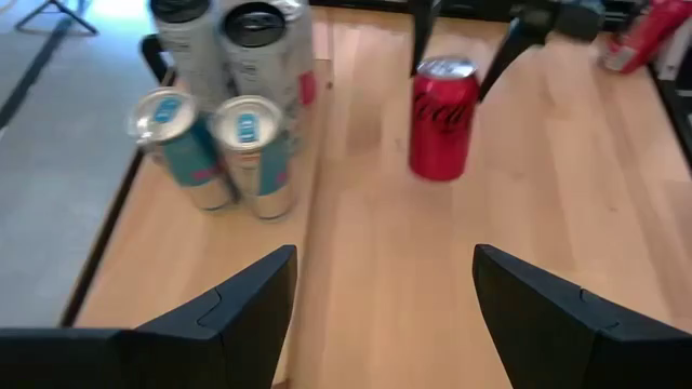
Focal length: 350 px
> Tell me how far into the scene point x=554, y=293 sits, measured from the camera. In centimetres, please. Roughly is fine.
Approx. 7 cm
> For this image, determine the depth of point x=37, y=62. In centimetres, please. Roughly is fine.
Approx. 168 cm
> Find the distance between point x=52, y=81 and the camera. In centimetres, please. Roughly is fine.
Approx. 163 cm
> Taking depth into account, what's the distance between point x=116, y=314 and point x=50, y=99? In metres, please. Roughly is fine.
Approx. 1.79 m
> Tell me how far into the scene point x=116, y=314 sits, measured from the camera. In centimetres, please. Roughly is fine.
Approx. 32 cm
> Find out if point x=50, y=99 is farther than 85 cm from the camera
Yes
